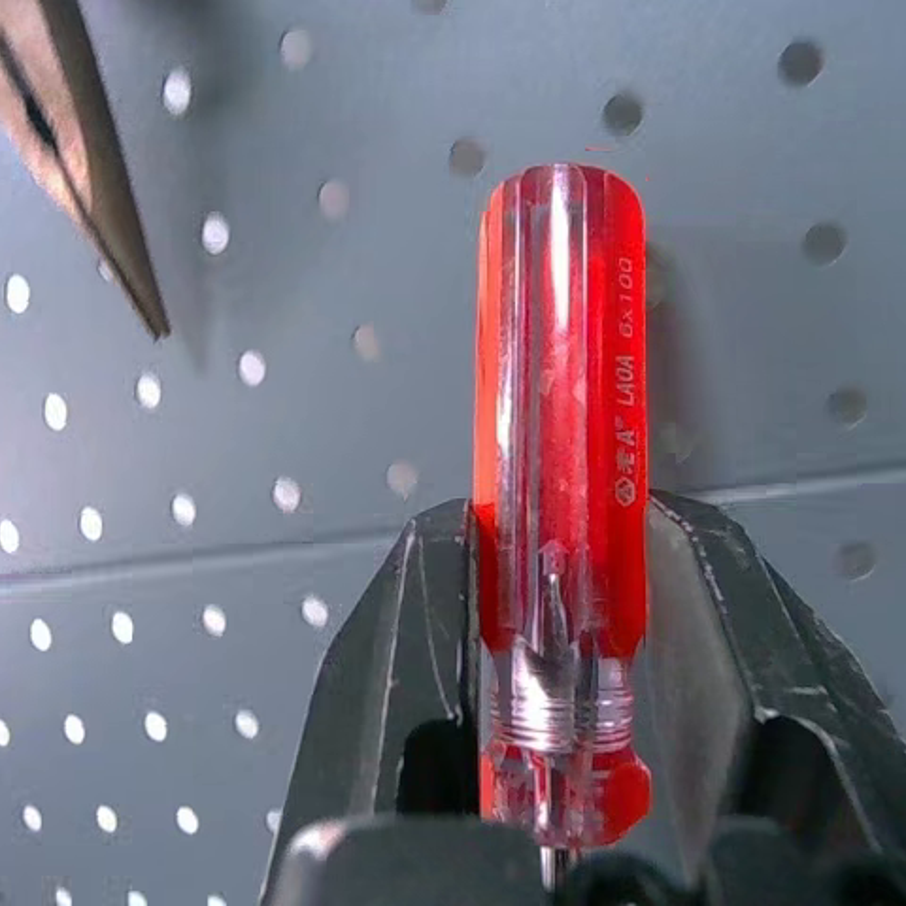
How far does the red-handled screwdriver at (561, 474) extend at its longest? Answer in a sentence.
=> At its longest, the red-handled screwdriver at (561, 474) measures roughly 3.6 inches.
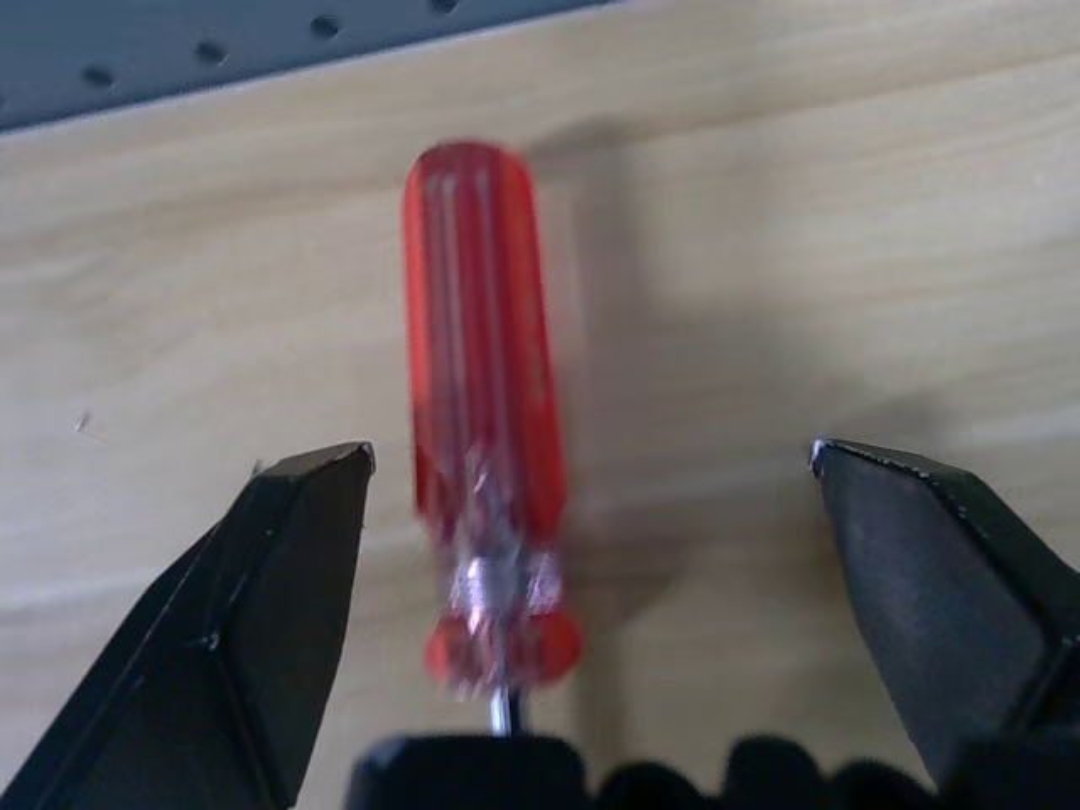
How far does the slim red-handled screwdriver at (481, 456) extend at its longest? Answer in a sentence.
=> At its longest, the slim red-handled screwdriver at (481, 456) measures roughly 3.4 inches.
